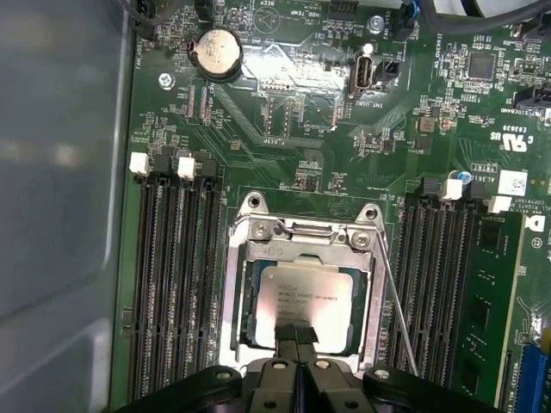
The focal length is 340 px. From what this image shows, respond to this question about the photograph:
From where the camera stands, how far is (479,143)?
164 millimetres

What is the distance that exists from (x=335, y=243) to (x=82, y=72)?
0.414 feet

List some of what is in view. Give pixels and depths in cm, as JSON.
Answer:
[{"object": "cpu", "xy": [300, 297], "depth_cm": 16.0}]

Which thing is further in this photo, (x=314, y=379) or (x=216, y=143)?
(x=216, y=143)

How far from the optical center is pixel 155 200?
0.16 meters

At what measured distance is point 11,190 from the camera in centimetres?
9.9

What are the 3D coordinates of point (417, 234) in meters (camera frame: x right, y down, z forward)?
(0.069, 0.011, 0.164)

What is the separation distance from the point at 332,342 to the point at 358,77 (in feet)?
0.41

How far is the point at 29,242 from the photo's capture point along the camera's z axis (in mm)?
109

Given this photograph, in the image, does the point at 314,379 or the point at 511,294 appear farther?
the point at 511,294

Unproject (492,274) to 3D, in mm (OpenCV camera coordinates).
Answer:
(94, 28, 146)

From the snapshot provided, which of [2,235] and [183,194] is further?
[183,194]

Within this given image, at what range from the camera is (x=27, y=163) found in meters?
0.10

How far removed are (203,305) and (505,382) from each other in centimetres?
15.8

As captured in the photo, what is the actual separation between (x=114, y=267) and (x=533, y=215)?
0.681ft

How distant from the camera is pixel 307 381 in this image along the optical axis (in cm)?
11.3

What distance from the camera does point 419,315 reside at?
6.56 inches

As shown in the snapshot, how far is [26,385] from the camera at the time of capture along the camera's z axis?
116mm
